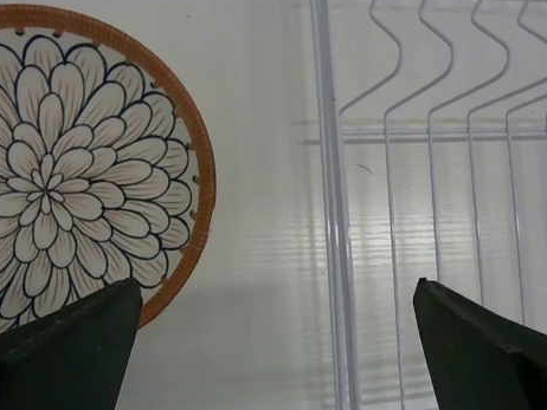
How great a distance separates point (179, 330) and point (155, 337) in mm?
15

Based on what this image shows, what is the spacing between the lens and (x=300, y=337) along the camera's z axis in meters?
0.302

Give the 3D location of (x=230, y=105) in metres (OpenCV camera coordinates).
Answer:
(-0.029, -0.067, 0.318)

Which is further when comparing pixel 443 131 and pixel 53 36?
pixel 443 131

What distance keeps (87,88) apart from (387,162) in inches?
7.96

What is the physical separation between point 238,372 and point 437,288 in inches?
7.91

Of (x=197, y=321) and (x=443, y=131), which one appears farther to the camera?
(x=443, y=131)

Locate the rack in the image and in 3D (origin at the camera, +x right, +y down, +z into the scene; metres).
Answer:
[481,136], at (0.153, -0.050, 0.336)

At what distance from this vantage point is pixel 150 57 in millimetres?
278

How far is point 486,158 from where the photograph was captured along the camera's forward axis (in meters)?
0.334

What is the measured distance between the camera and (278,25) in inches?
12.96

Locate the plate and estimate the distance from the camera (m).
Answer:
(31, 171), 0.290 m

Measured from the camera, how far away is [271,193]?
313 millimetres

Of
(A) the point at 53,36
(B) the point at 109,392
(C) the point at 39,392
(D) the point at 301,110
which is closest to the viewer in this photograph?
(C) the point at 39,392

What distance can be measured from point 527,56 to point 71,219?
34.6 cm

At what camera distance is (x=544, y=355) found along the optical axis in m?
0.079

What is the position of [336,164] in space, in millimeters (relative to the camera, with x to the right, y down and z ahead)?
(44, -27, 320)

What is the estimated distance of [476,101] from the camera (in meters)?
0.340

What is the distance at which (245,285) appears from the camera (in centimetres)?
30.3
